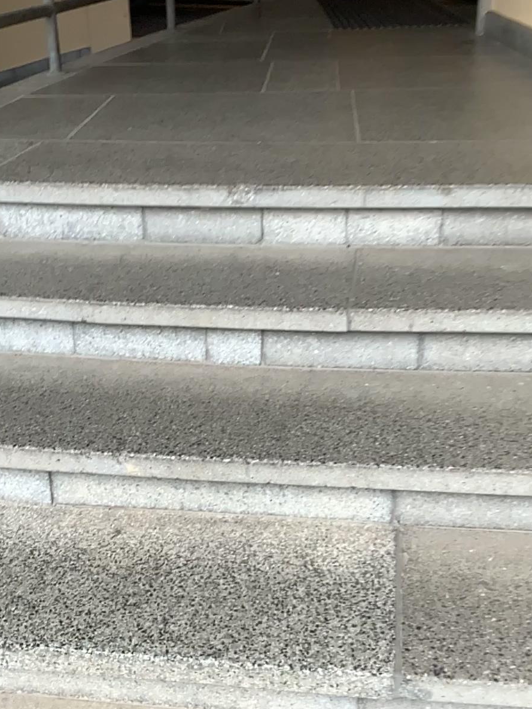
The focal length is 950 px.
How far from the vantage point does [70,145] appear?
8.06 feet

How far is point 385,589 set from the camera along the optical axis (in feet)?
4.90

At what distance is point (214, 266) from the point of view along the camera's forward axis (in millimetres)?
1942

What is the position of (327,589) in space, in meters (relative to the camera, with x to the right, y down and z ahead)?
(0.10, 0.37, 1.49)

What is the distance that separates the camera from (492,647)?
4.47 feet

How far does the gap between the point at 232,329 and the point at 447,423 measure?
464 millimetres

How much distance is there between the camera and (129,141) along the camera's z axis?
8.01 feet

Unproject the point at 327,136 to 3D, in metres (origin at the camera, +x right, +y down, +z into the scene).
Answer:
(0.15, -0.55, 2.40)

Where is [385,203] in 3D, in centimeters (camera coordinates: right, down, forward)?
(25, -32, 203)

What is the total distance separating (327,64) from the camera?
364cm

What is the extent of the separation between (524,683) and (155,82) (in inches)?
103

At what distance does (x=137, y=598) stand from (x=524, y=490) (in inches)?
25.6

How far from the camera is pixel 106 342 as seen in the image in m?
1.93

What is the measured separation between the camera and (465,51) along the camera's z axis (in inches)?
154

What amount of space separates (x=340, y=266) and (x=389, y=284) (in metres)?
0.12

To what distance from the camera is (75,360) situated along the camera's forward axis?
1.91 metres

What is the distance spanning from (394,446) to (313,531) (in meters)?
0.20
